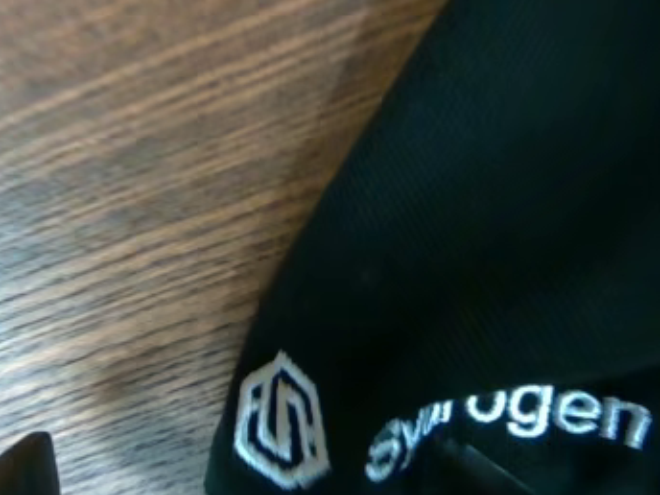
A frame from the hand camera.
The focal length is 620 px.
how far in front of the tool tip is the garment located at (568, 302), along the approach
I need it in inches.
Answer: 0.3 in
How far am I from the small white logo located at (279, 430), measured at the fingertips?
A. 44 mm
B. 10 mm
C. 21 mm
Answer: B
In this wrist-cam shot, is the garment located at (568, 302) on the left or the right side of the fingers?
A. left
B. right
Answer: B
